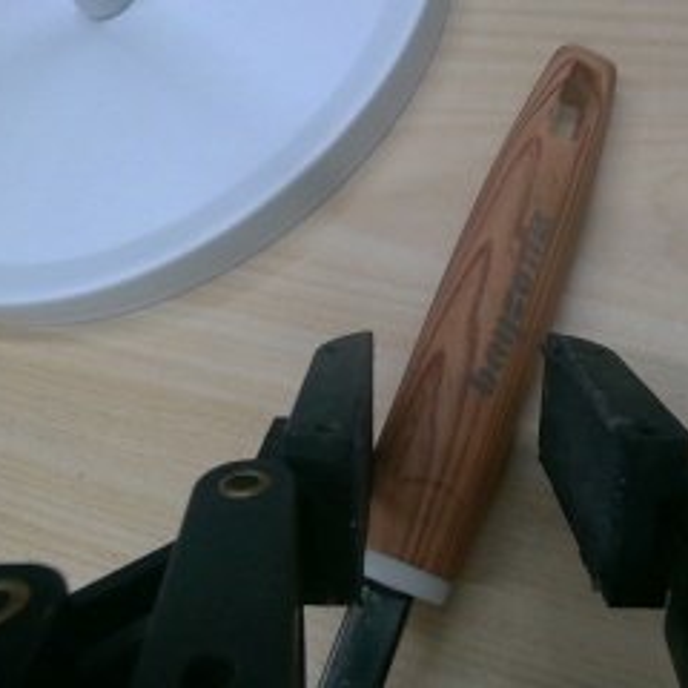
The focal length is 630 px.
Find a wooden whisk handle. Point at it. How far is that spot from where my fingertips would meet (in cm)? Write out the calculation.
Where the fingertips would meet: pixel (455, 379), depth: about 11.2 cm
Wooden whisk handle: pixel (485, 345), depth: about 11.4 cm
Forward = object depth - fingertip depth = 11.4 - 11.2 = 0.2 cm
Right of the fingertips: about 0.6 cm
Down from the fingertips: about -0.6 cm
Total distance = sqrt(forward^2 + right^2 + down^2) = sqrt(0.2^2 + 0.6^2 + (-0.6)^2) = 0.9 cm
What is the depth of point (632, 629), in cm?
11.0
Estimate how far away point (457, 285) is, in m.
0.119
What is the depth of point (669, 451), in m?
0.069
